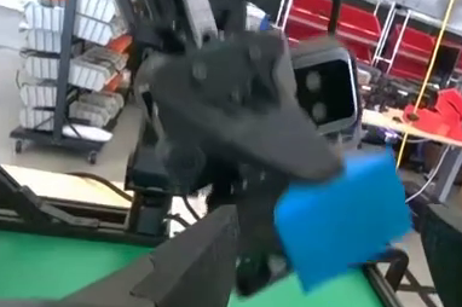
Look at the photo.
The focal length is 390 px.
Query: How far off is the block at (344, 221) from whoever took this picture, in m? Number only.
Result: 0.112
